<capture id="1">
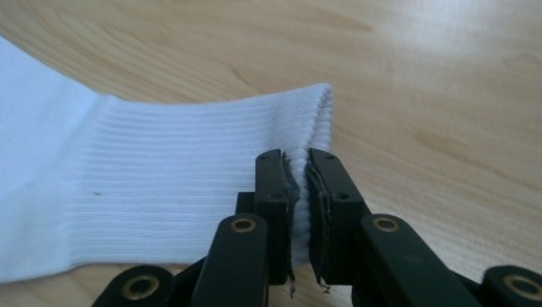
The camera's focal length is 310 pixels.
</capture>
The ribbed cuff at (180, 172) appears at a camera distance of 5.2 inches.
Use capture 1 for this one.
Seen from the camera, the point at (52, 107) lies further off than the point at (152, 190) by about 0.8 inches.
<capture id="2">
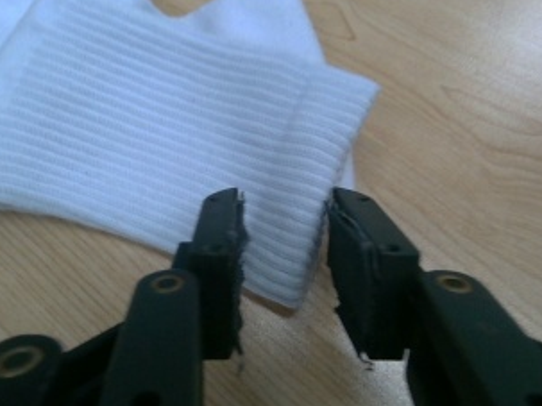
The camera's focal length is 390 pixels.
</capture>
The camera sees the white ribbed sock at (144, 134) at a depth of 4.8 inches.
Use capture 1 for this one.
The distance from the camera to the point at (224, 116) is 5.7 inches.
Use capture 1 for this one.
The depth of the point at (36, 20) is 7.0 inches.
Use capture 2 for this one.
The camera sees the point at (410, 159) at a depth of 5.2 inches.
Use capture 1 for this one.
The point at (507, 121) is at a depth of 5.4 inches.
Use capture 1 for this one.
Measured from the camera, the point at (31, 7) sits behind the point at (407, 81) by 1.4 inches.
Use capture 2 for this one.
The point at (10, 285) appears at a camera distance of 4.5 inches.
